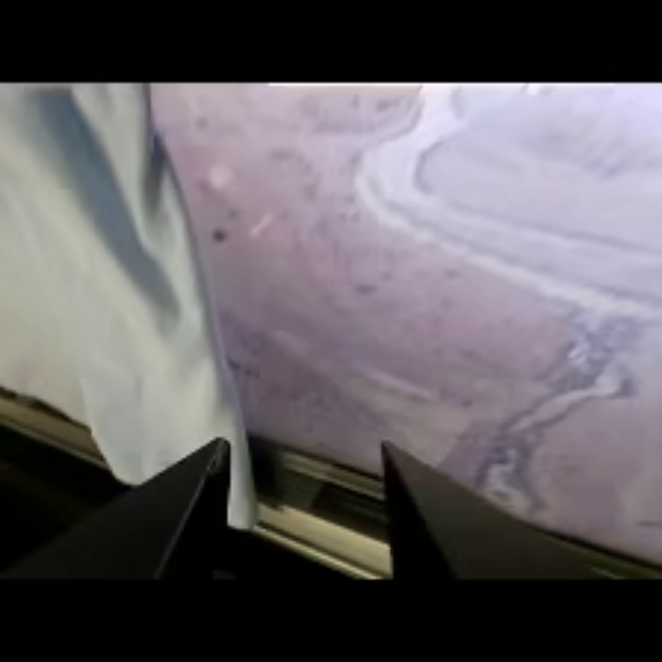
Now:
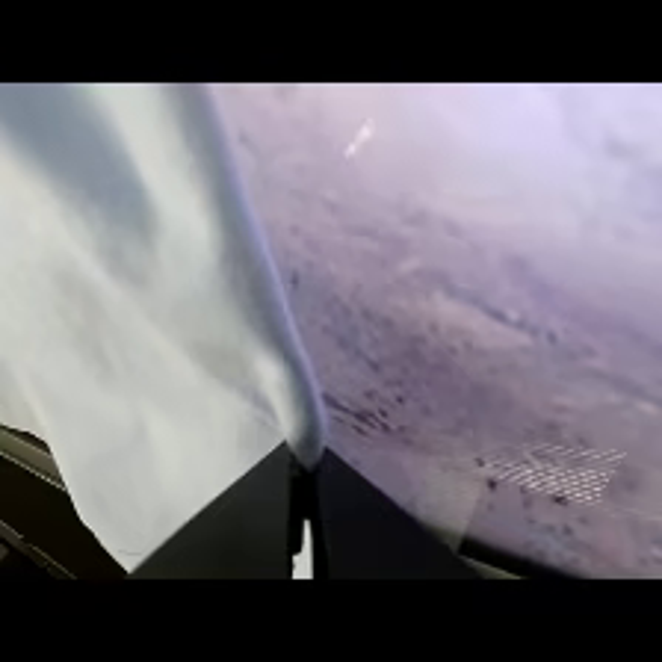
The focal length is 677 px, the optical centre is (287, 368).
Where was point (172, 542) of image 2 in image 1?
on the gripper
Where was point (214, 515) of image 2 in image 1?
on the gripper
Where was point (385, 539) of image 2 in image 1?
on the gripper
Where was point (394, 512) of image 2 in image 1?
on the gripper
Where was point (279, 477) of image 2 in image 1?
on the gripper
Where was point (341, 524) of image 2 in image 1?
on the gripper
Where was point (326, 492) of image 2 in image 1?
on the gripper
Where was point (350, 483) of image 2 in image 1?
on the gripper
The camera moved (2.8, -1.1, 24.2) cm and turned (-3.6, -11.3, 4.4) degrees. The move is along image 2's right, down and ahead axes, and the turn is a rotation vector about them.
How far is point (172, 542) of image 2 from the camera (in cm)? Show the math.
Match in image 1: it moves with the camera, so can't triangulate
Estimated depth ~ 10.9 cm
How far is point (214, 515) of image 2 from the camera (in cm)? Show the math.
Match in image 1: it moves with the camera, so can't triangulate
Estimated depth ~ 12.0 cm
